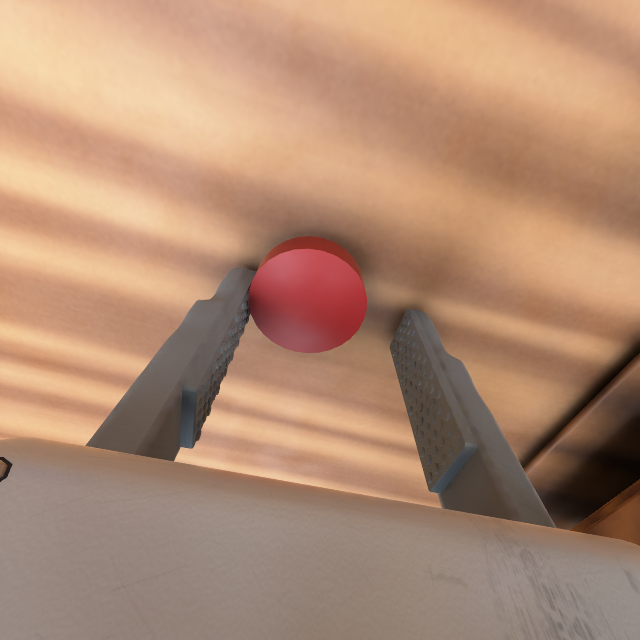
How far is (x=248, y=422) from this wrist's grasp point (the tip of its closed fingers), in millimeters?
90

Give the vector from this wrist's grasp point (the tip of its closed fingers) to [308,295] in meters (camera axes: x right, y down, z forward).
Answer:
(-0.007, -0.001, -0.035)

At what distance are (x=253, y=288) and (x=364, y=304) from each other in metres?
0.041

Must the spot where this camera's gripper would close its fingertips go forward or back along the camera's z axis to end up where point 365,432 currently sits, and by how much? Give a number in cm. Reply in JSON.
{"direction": "forward", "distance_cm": 4.1}

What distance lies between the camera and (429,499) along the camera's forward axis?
221 millimetres

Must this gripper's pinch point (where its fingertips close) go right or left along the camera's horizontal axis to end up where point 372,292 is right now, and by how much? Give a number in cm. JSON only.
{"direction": "right", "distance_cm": 1.9}

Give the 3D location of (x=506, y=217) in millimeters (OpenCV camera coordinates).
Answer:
(71, -39, 121)

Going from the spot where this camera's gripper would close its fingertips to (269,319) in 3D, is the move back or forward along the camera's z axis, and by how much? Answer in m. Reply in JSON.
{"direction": "back", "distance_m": 0.027}

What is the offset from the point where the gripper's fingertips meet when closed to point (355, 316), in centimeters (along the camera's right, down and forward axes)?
(1.0, 0.6, -2.8)

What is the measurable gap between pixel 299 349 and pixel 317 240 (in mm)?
43

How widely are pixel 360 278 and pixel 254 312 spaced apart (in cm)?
4.1

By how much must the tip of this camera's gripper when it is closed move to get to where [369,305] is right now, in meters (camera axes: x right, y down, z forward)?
(0.019, 0.001, -0.004)

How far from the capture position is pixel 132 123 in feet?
0.354

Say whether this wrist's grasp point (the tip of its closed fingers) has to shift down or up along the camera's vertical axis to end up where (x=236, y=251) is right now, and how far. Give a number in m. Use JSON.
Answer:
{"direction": "up", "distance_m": 0.021}

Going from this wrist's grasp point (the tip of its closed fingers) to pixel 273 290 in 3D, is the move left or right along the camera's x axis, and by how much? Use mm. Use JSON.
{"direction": "left", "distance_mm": 20}

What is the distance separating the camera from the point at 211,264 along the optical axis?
13.4cm

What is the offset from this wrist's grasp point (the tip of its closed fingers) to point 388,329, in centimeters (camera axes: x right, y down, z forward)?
(2.9, 1.2, 0.2)

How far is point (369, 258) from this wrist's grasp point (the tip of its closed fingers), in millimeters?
29

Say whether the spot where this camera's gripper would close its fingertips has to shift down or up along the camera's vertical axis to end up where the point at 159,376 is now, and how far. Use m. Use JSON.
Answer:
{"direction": "down", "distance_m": 0.020}

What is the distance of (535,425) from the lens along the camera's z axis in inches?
7.06
